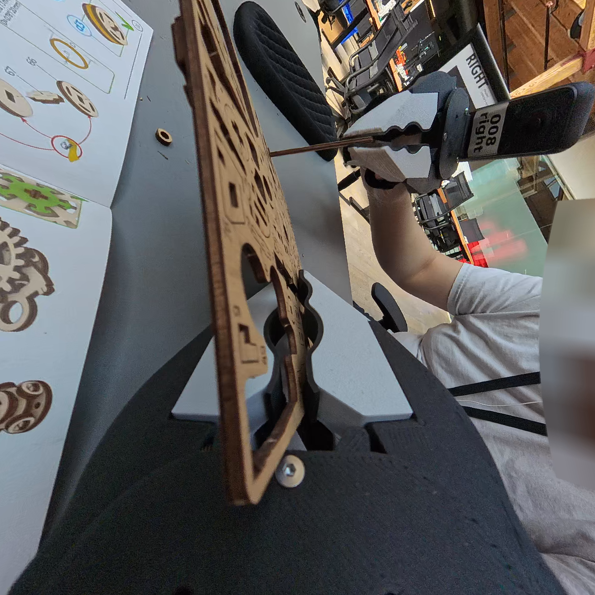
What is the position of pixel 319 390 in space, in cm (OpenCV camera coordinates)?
(0.6, 2.6, 7.0)

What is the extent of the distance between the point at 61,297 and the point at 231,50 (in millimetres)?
103

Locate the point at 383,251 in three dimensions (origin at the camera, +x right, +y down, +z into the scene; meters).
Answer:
(0.150, -0.080, 0.436)

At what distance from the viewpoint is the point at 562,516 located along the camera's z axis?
255 mm

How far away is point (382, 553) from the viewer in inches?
1.58

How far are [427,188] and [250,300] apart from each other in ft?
0.731

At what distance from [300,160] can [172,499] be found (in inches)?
12.75

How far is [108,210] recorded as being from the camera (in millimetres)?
115

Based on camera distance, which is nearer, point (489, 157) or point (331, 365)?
point (331, 365)

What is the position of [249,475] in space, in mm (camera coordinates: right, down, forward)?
(-8, 31, 43)

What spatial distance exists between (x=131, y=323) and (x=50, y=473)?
56 mm

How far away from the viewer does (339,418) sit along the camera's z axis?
6.8 centimetres

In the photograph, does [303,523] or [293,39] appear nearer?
[303,523]

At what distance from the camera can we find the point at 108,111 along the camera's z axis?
13.0 cm

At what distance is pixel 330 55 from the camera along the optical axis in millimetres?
3553

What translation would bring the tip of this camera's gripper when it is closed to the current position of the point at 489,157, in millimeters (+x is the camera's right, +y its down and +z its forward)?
(183, -118, 84)

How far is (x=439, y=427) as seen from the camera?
0.061 m

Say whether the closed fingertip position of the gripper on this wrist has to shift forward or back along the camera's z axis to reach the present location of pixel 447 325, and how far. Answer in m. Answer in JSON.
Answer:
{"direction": "forward", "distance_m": 0.289}

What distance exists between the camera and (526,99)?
199mm

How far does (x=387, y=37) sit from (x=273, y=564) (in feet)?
11.136

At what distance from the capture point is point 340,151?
110.37 inches

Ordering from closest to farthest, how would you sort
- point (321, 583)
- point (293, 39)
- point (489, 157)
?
point (321, 583) < point (489, 157) < point (293, 39)

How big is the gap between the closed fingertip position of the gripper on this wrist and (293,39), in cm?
48.0

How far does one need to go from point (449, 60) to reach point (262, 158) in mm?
937

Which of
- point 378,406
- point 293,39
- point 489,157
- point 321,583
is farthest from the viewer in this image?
point 293,39

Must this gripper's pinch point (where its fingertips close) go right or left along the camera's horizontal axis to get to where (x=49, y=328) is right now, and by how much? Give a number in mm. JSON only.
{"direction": "left", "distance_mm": 80}

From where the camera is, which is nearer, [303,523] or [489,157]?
[303,523]
